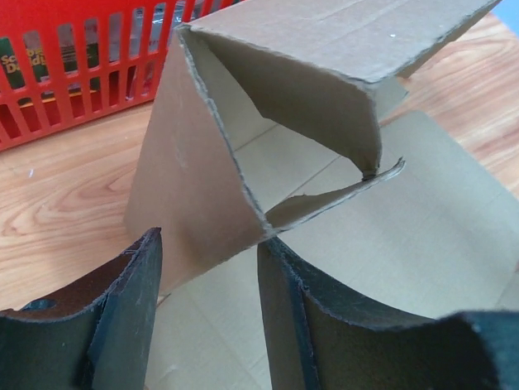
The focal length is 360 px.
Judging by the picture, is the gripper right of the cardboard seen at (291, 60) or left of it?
left
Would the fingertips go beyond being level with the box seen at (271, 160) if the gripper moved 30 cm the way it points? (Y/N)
Y
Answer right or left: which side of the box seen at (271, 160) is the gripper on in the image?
left
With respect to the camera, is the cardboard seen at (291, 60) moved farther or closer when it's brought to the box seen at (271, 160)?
farther
